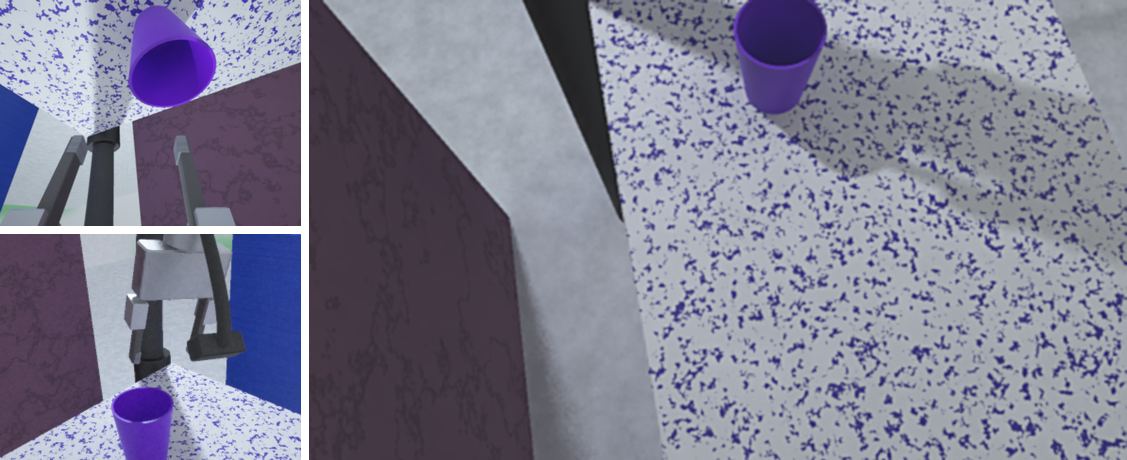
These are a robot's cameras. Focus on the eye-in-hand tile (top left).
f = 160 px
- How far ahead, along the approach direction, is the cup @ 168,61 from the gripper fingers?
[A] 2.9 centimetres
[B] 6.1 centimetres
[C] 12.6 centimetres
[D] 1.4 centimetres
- C
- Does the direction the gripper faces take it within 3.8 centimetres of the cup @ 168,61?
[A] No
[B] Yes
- A
